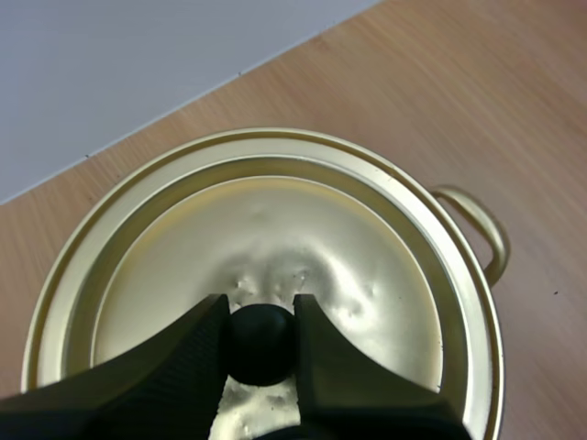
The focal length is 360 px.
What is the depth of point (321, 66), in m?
0.297
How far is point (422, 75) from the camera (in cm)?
28.8
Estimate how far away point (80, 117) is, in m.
0.292
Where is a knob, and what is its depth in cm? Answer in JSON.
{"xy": [261, 345], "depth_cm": 11.0}
